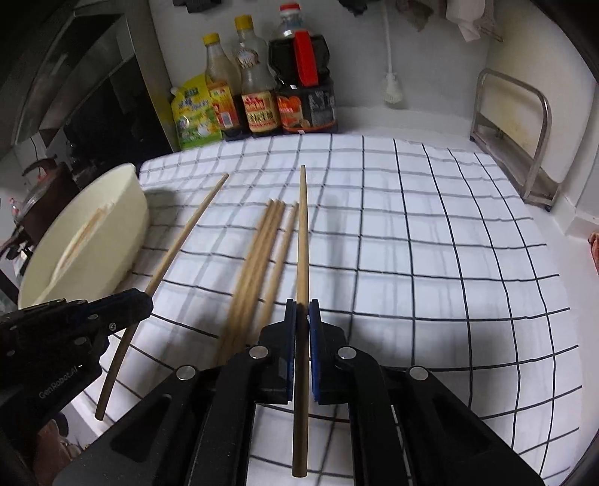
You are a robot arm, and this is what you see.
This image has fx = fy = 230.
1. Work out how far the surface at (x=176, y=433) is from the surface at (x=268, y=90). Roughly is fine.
About 0.44 metres, straight-line.
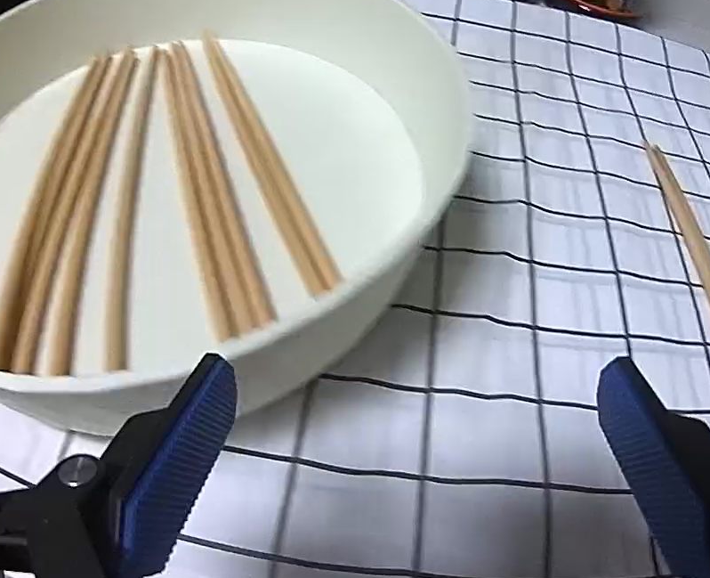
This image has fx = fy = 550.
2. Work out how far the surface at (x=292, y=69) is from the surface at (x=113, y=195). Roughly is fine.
About 0.14 metres, straight-line.
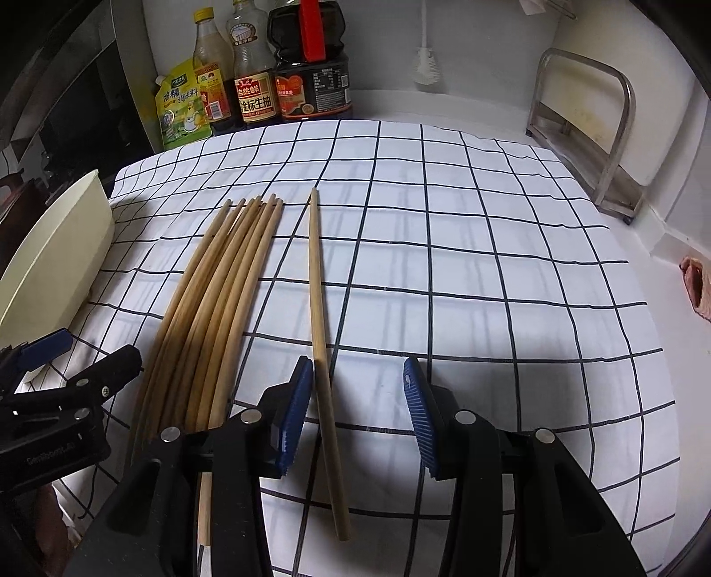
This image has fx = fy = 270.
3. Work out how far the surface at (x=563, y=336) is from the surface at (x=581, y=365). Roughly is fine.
About 0.02 metres, straight-line.
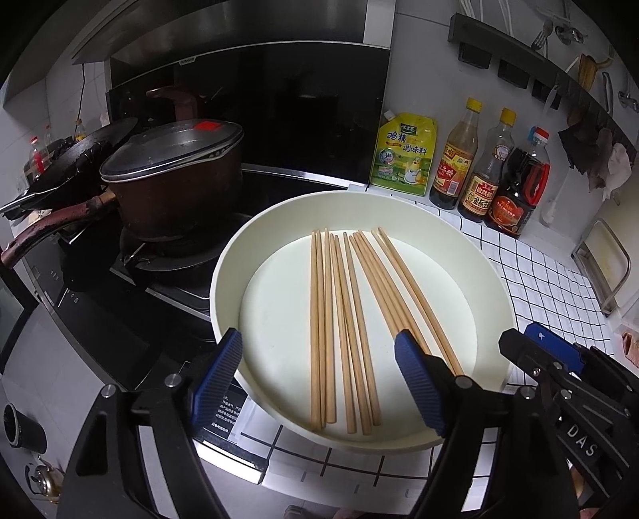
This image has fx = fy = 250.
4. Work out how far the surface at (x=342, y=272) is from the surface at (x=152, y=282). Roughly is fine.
About 0.25 metres, straight-line.
